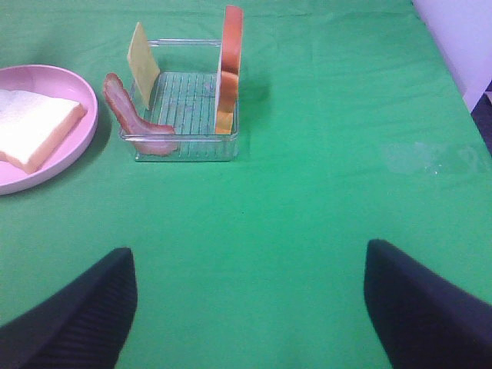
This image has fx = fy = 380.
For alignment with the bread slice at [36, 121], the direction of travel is left.
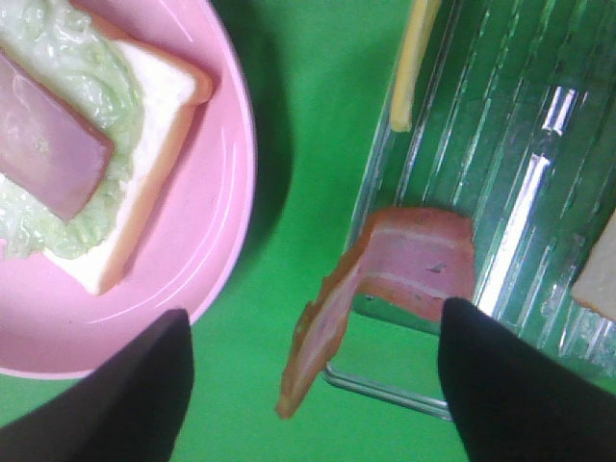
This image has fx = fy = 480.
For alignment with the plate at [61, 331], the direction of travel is left.
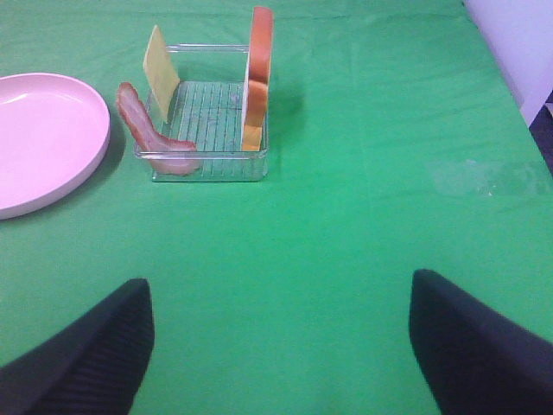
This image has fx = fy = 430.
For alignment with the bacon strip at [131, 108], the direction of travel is left.
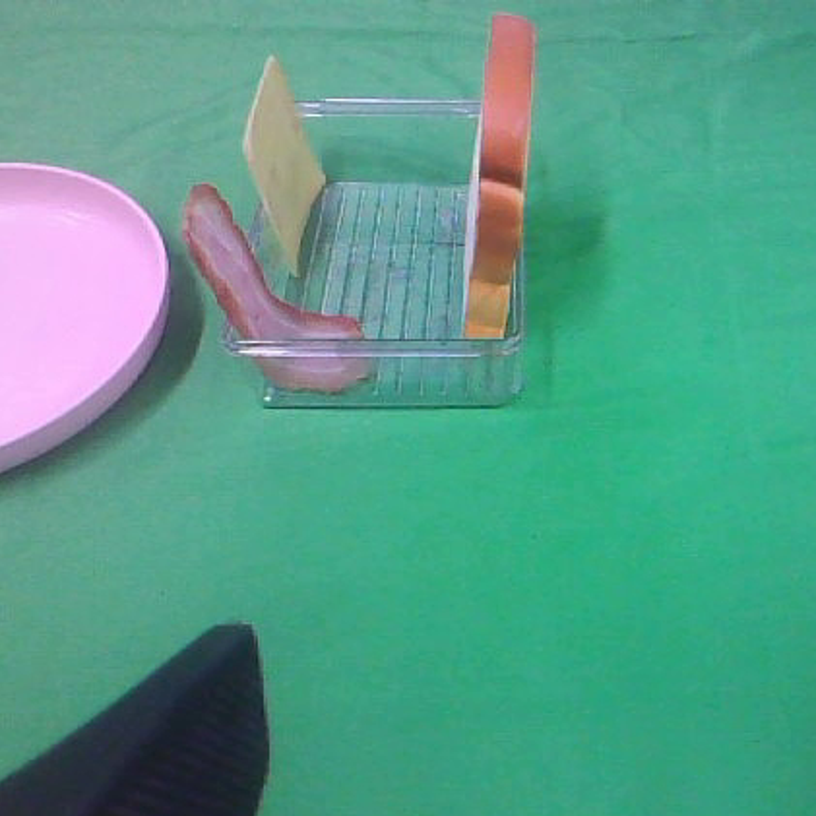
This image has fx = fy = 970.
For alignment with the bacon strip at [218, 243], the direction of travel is left.
